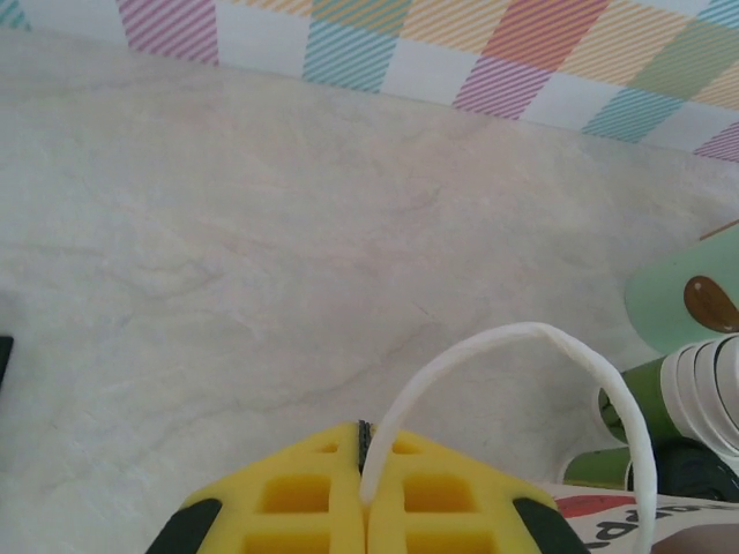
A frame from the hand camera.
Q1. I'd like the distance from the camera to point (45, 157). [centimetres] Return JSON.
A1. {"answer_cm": 40}

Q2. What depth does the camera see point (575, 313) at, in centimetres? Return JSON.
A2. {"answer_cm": 47}

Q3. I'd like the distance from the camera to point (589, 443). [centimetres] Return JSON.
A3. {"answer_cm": 42}

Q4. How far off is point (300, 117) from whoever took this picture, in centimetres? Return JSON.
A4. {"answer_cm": 48}

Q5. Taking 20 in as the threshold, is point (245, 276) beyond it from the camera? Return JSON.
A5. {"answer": false}

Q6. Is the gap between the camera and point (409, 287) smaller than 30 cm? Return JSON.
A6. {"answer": false}

